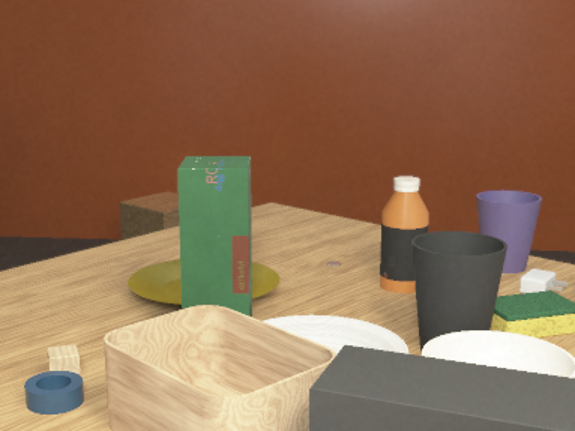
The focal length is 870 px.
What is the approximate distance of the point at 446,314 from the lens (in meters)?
0.858

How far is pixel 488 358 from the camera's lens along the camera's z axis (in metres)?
0.835

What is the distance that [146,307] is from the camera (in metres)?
1.023

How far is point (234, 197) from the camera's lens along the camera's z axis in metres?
0.876

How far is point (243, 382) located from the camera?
2.591 feet

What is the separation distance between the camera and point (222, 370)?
31.82 inches

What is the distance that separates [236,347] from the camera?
789 mm

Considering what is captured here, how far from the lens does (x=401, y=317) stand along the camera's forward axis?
99.7cm

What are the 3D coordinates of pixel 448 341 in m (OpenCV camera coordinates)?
(0.150, 0.118, 0.829)

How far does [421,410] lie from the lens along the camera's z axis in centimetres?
57.8

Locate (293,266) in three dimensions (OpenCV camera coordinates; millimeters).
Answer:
(8, 69, 1182)
